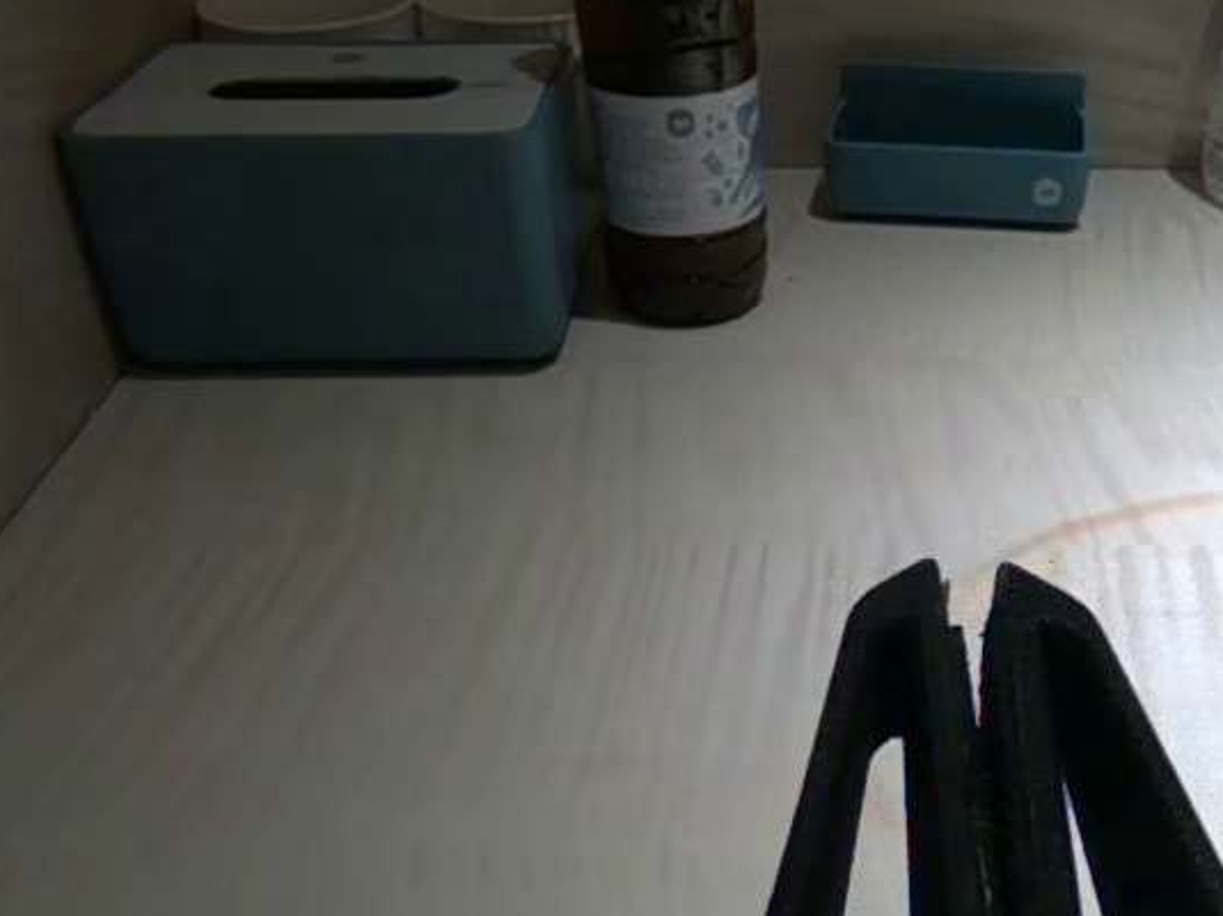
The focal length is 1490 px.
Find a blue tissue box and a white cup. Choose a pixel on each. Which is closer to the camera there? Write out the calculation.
Blue tissue box: at (956, 136), depth ≈ 67.2 cm
White cup: at (314, 5), depth ≈ 61.1 cm
Depths: 61.1 < 67.2
Closer: white cup
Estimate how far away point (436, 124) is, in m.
0.50
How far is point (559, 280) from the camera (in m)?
0.54
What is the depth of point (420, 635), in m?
0.43
